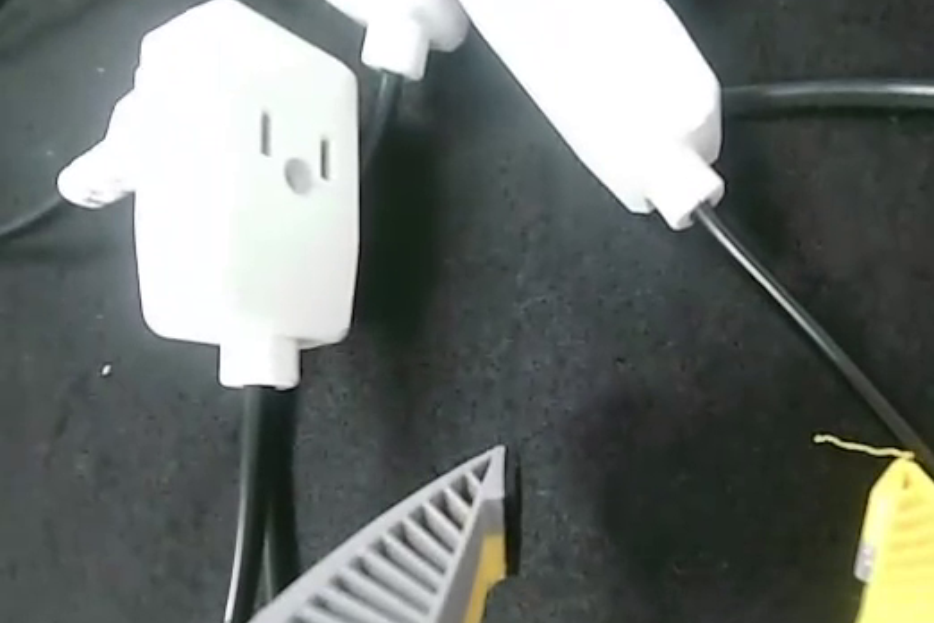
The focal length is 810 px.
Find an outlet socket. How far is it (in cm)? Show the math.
Position in the image: (253, 178)
Edges: (155, 332), (327, 53)
Apparent size = √((327 − 155)² + (332 − 53)²) = 328 px
Actual size ≈ 5.2 cm
Depth = focal length × actual size ÷ apparent size = 810 × 5.2 ÷ 328 = 12.8 cm
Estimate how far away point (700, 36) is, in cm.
13.6
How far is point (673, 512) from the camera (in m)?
0.13
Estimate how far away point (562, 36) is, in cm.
11.6
